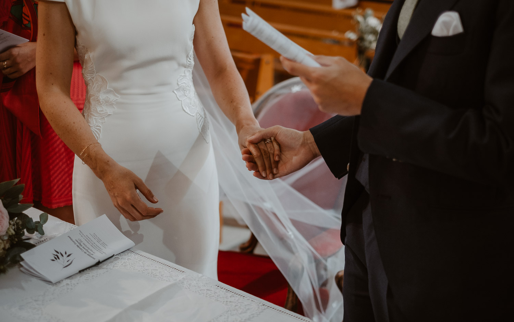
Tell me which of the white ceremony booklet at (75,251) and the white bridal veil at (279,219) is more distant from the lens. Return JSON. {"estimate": "white bridal veil"}
